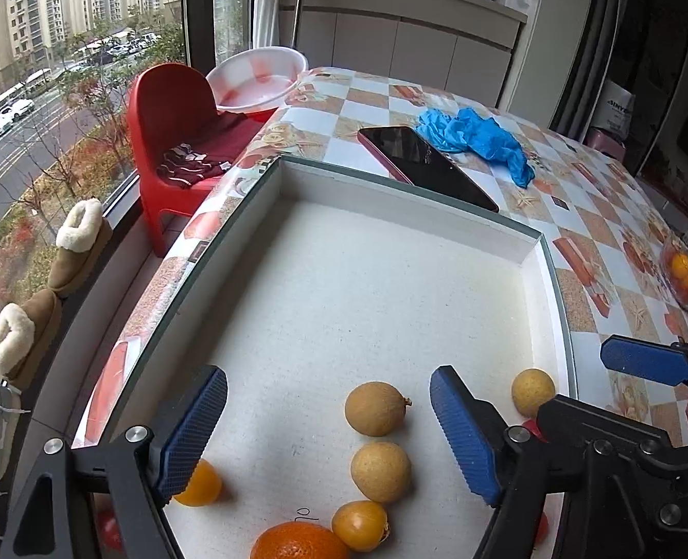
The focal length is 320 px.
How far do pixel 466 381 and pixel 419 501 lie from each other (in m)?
0.071

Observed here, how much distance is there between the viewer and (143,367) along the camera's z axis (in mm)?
112

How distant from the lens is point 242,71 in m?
1.008

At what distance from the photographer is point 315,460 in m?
0.127

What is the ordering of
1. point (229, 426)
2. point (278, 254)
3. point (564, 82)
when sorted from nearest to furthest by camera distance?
1. point (229, 426)
2. point (278, 254)
3. point (564, 82)

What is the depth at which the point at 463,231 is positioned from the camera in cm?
22.7

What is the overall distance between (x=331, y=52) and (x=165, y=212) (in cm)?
114.8

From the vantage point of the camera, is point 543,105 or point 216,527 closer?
point 216,527

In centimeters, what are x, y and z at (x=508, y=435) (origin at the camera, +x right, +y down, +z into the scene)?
(4.5, 4.1, 7.0)

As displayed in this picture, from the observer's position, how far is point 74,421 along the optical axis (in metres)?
0.517

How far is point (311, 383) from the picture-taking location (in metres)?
0.150

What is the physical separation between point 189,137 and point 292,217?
73.6cm

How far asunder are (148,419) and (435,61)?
1.669 m

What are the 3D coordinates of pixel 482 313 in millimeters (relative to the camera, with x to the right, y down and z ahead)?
(91, 22, 193)

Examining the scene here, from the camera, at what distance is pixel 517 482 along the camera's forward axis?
0.054 meters

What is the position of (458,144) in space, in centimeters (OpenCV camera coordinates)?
(13.8, -16.1, 34.0)

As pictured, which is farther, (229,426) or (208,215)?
(208,215)

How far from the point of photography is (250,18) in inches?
44.12

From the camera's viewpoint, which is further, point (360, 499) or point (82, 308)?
point (82, 308)

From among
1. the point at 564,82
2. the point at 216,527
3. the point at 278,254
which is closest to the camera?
the point at 216,527

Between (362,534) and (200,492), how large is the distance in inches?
2.54

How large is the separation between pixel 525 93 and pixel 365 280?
1.573 meters

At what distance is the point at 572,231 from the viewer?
0.928ft
